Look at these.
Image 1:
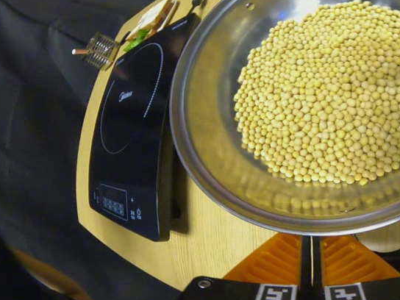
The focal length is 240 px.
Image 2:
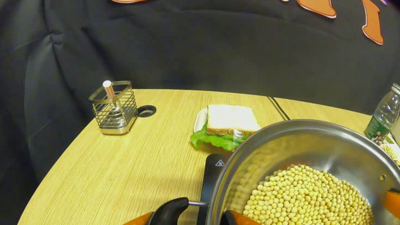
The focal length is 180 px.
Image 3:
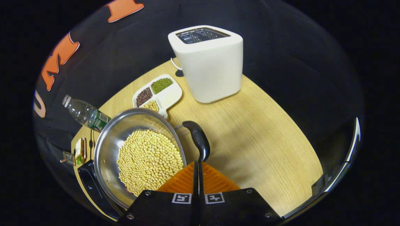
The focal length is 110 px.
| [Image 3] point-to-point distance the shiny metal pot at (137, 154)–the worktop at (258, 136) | 0.269 metres. |
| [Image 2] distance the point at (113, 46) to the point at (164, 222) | 0.625 metres. |
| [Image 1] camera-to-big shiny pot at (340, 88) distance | 0.150 metres. |
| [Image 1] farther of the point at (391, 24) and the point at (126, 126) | The point at (126, 126). |
